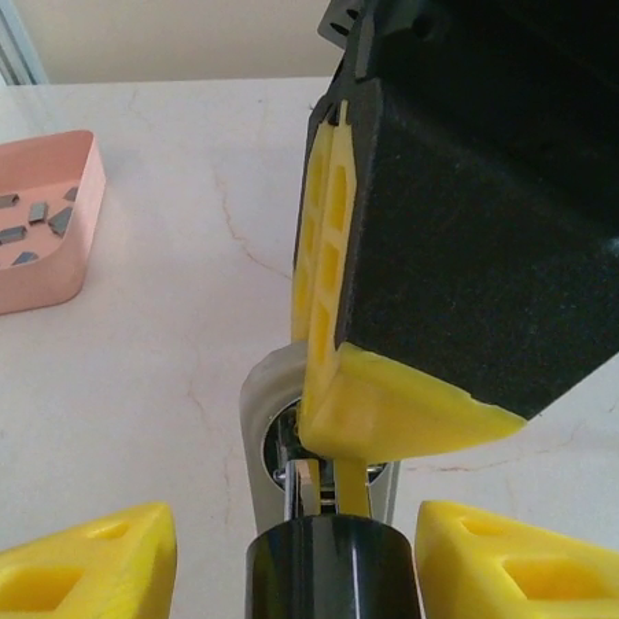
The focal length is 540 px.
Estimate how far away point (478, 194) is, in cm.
7.2
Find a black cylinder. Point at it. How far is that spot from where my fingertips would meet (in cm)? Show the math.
Where the fingertips would meet: pixel (295, 529), depth ≈ 9.4 cm
Black cylinder: pixel (330, 579), depth ≈ 7.7 cm
Ahead = object depth - fingertip depth = 7.7 - 9.4 = -1.7 cm
Right of the fingertips ≈ 0.5 cm
Down from the fingertips ≈ 0.1 cm
Total distance = √(ahead² + right² + down²) = √((-1.7)² + 0.5² + 0.1²) = 1.8 cm
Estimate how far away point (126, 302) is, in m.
0.370
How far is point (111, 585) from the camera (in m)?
0.065
